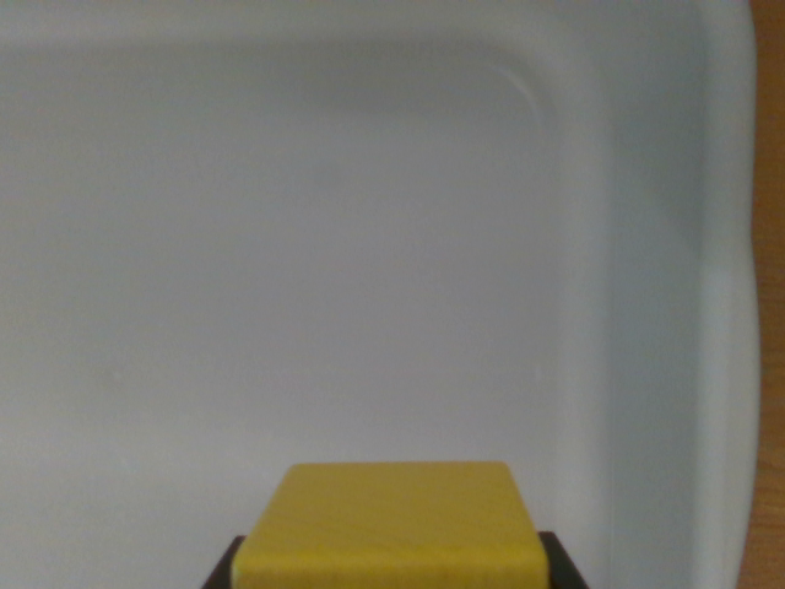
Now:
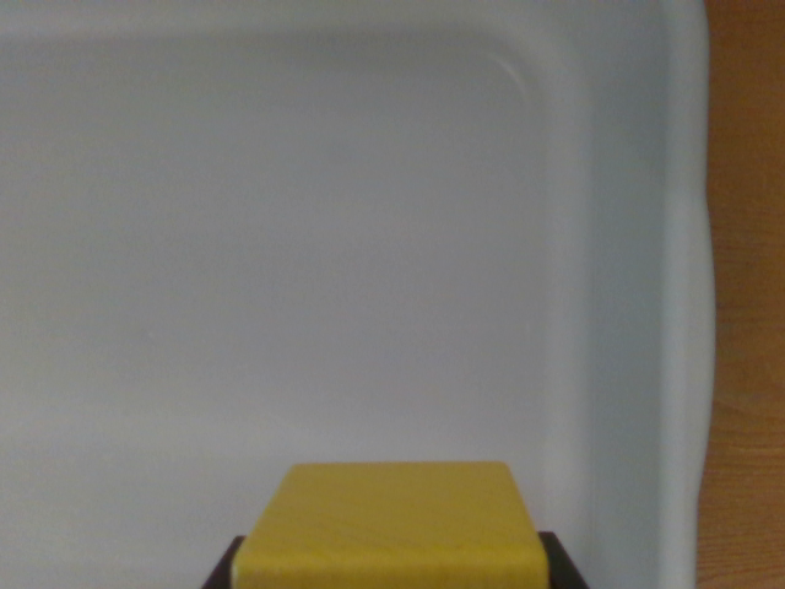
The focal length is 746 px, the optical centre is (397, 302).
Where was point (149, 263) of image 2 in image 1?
[116, 296]
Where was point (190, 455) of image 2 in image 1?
[161, 509]
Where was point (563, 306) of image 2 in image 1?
[577, 347]
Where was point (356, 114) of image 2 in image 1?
[347, 133]
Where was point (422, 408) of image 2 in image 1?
[419, 458]
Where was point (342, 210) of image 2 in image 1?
[332, 239]
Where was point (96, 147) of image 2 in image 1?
[57, 167]
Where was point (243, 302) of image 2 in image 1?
[220, 340]
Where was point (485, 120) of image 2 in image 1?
[491, 140]
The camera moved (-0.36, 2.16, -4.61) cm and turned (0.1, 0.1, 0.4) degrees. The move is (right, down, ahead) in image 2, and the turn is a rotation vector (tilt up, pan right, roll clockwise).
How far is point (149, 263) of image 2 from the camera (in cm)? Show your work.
In image 1: (116, 296)
Lens distortion: small
Corrected for the turn = (116, 296) rotated by (-0.1, -0.1, -0.4) degrees = (114, 299)
Disparity in y = 299 - 263 = 36 px
Pixels from centre = 299 - 302 = -3 px
Depth = (focal length * move down - pixels from centre * move ahead) / disparity = (746 * 2.16 - (-3) * (-4.61)) / 36 = (1611.36 - 13.83) / 36 = 1597.53 / 36 = 44.4 cm
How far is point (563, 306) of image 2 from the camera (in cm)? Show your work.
In image 1: (577, 347)
Lens distortion: small
Corrected for the turn = (577, 347) rotated by (-0.1, -0.1, -0.4) degrees = (576, 347)
Disparity in y = 347 - 306 = 41 px
Pixels from centre = 347 - 302 = 45 px
Depth = (focal length * move down - pixels from centre * move ahead) / disparity = (746 * 2.16 - 45 * (-4.61)) / 41 = (1611.36 - (-207.45)) / 41 = 1818.81 / 41 = 44.4 cm
